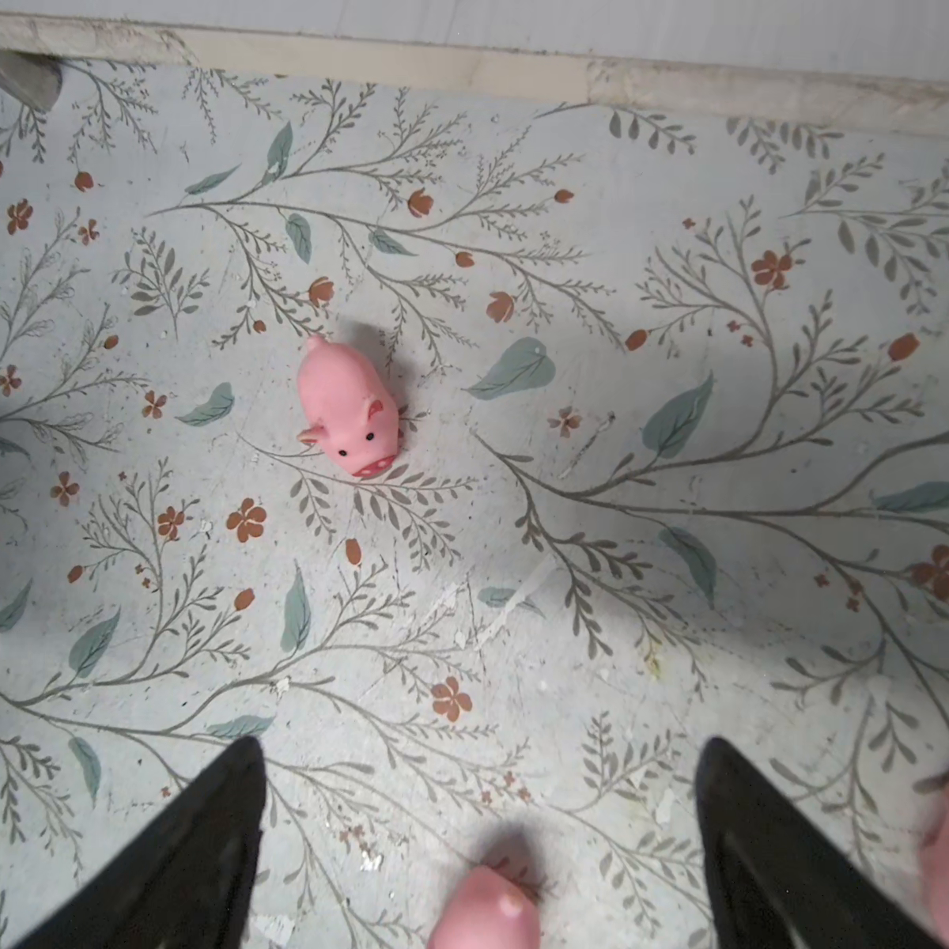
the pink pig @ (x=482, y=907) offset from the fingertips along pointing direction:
24mm.
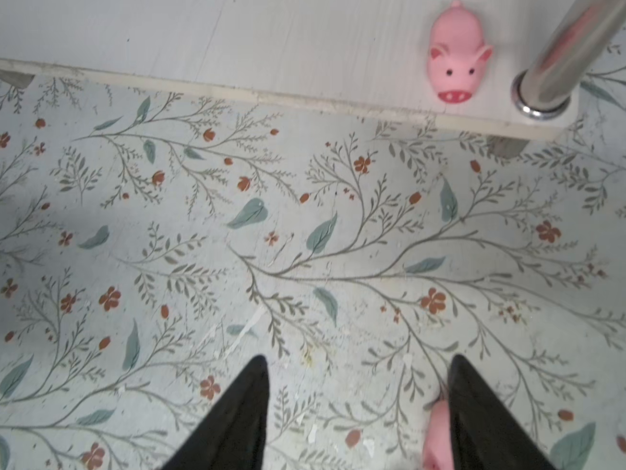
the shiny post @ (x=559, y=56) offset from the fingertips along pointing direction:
95mm.
